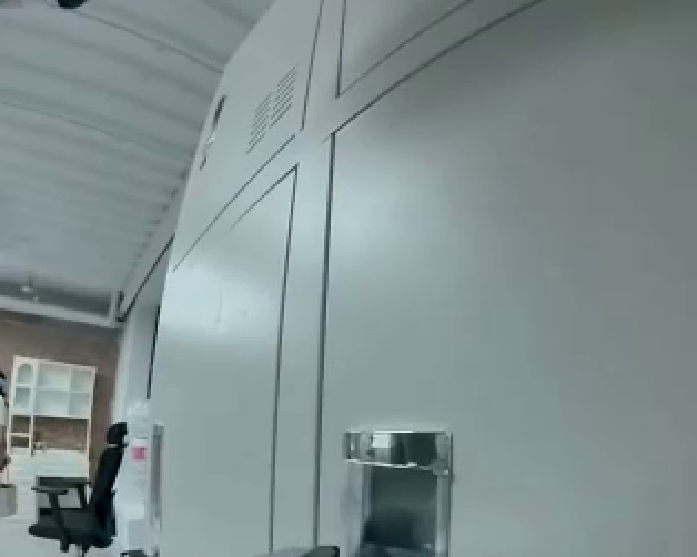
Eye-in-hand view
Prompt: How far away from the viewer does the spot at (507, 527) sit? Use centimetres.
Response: 5.7 cm

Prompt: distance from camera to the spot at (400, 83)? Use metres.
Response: 0.149 m

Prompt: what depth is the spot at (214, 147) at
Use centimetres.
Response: 39.0 cm

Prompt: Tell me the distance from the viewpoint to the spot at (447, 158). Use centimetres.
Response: 11.2 cm

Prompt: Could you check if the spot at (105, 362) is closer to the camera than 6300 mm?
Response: yes

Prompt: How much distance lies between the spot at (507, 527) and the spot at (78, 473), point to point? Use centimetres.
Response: 471.1 cm

